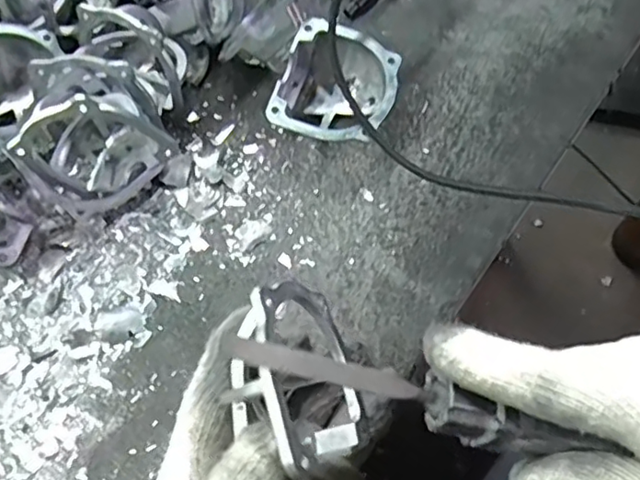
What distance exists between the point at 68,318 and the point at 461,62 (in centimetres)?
34.0

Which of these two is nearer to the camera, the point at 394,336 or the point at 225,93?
the point at 394,336

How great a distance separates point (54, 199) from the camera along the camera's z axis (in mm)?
391

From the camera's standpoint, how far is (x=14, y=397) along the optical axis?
36.4 cm

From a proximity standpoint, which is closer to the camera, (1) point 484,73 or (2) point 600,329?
(1) point 484,73

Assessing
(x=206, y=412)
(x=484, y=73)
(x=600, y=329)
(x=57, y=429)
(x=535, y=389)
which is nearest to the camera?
(x=535, y=389)

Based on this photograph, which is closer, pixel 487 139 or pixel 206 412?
pixel 206 412

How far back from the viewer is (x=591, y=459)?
9.41 inches

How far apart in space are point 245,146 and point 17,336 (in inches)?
7.85

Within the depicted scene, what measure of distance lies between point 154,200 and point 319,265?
0.13 meters

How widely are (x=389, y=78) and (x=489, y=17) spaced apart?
13.3cm

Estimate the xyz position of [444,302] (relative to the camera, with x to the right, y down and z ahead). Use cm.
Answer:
(7.9, 4.0, 37.6)

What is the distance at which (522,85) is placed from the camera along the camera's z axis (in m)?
0.44

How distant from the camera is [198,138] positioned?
17.37 inches

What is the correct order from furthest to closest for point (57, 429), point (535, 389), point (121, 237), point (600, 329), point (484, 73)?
point (600, 329), point (484, 73), point (121, 237), point (57, 429), point (535, 389)

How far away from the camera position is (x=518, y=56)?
0.46 meters

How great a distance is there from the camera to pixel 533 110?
1.422ft

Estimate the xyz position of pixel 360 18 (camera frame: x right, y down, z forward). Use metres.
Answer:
(0.033, -0.180, 0.485)

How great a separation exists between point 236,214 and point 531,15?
0.937 ft

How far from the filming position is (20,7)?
17.63 inches

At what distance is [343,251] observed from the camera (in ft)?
1.30

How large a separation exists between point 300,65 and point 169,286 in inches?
7.06

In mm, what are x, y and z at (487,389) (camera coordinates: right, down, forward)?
(64, 57, 226)
